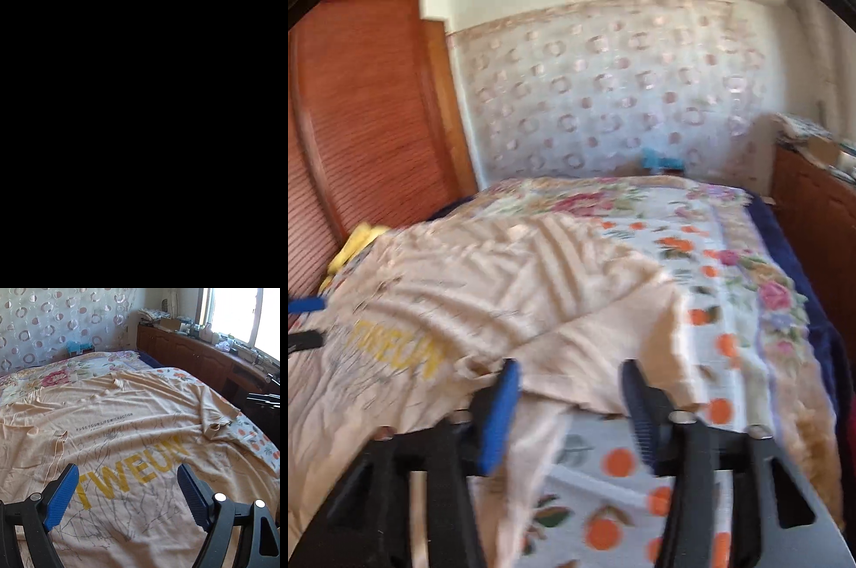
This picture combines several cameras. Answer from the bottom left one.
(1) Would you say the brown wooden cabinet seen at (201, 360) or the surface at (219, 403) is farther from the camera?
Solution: the brown wooden cabinet seen at (201, 360)
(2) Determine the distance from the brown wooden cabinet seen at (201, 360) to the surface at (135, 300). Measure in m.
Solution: 1.324 m
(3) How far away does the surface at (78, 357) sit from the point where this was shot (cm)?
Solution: 118.9 cm
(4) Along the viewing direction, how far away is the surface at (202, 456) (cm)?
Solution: 22.8 cm
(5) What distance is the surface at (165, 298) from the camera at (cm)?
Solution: 169.0 cm
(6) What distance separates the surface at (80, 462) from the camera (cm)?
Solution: 19.6 cm
